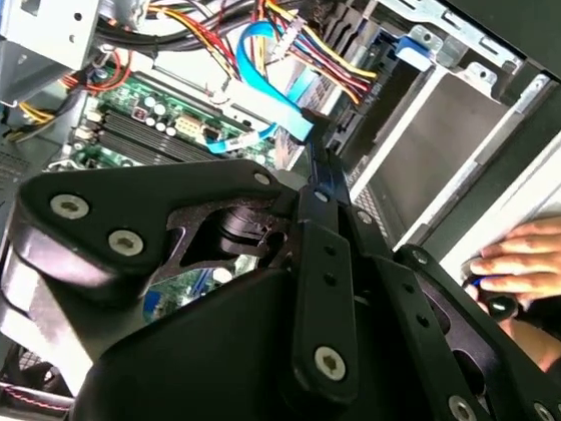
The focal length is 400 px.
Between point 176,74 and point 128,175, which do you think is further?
point 176,74

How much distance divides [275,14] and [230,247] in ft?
0.39

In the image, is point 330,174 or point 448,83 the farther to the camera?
point 448,83

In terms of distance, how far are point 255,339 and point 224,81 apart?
0.978 feet

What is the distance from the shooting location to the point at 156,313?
0.45 meters

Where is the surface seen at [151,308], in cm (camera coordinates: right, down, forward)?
(-14.5, 11.0, 45.5)

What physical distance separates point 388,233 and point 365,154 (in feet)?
0.27

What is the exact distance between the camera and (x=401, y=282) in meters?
0.10

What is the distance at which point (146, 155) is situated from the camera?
35.9 cm

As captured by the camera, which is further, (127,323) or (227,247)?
(227,247)

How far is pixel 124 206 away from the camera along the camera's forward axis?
80 millimetres

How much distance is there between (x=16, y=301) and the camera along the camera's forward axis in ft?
0.25

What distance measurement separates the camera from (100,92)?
33.2 cm

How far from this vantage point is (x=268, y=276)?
0.09 m

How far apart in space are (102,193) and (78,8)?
5.19 inches

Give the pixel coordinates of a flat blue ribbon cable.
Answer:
[274,93]

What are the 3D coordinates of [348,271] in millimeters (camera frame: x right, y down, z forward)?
(15, 14, 90)

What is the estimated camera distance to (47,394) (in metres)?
0.32
